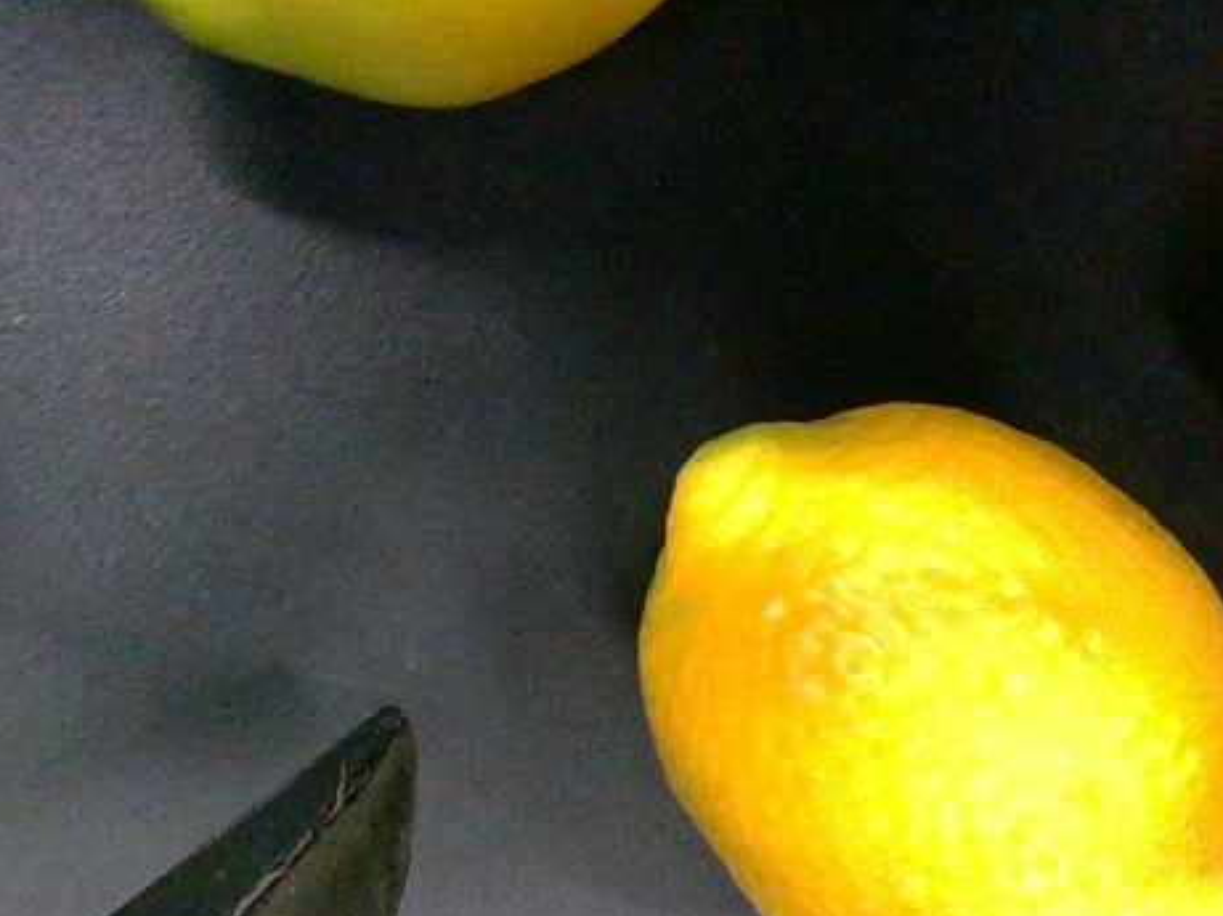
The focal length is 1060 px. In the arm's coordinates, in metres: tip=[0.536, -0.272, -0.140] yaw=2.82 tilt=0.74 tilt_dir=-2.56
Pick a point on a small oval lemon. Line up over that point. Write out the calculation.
Small oval lemon: pixel (959, 720)
Where the gripper would land: (845, 754)
Offset right in the picture: about 0.005 m
Offset up in the picture: about 0.005 m
Picture right, in the arm's axes = (cos(yaw), sin(yaw)) = (cos(2.82), sin(2.82)) = (-0.949, 0.316)
Picture up, in the arm's axes = (-sin(yaw), cos(yaw)) = (-0.316, -0.949)
Move = offset right * picture right + offset up * picture up = 0.005 * (-0.949, 0.316) + 0.005 * (-0.316, -0.949) = (-0.006, -0.003) m
Goal = tip + move = (0.536, -0.272) + (-0.006, -0.003) = (0.530, -0.275) m
Distance to move = sqrt((-0.006)^2 + (-0.003)^2) = 0.007 m
Lined up already (within 0.02 m)? 0.007 < 0.02, so yes
